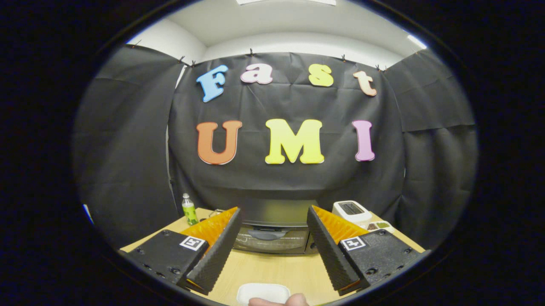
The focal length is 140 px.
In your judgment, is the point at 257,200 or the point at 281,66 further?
the point at 281,66

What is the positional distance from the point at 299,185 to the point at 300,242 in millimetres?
435

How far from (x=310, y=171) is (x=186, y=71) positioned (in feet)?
4.522

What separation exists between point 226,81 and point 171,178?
2.945 ft

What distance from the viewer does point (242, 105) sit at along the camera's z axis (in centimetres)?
80.6

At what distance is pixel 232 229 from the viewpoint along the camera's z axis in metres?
0.102

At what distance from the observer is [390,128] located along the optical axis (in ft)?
2.463

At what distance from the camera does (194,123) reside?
0.783 metres

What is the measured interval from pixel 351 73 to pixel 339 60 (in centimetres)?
19.5

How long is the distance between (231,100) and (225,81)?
0.212m

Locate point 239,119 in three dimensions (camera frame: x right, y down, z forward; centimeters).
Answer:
(-22.9, -25.4, 80.1)

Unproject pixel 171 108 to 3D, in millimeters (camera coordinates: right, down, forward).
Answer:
(-769, -391, 722)

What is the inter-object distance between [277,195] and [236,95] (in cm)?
77.5

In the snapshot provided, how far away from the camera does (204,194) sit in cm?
74.6

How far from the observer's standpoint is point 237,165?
77.0 centimetres

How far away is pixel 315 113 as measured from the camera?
0.812 meters

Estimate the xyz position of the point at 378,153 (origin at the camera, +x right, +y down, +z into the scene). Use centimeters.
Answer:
(71.7, -1.4, 76.0)

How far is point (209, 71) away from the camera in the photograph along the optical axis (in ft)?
2.625

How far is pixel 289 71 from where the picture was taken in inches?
32.22

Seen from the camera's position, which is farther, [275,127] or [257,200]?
[275,127]
